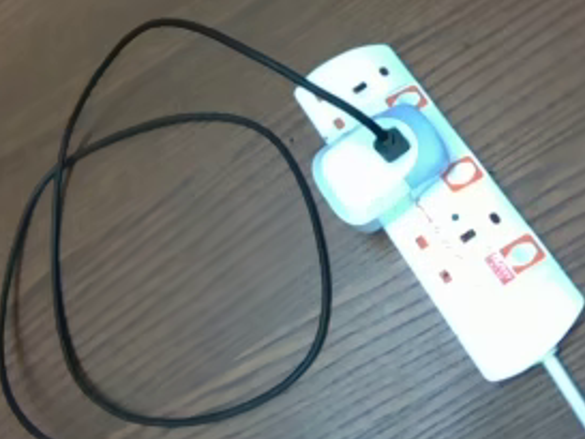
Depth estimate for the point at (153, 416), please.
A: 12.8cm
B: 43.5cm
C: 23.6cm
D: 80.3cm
B
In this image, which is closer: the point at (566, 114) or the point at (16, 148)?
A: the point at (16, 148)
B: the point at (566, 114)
B
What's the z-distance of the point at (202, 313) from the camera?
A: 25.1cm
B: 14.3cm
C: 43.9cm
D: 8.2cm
C
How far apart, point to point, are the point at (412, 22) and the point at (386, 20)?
1.7cm
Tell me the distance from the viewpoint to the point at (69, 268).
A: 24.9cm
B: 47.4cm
B
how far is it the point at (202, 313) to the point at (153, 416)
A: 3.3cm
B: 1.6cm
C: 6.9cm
C
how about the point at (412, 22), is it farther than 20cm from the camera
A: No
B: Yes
B
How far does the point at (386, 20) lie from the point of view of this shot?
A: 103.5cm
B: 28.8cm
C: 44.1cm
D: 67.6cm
C
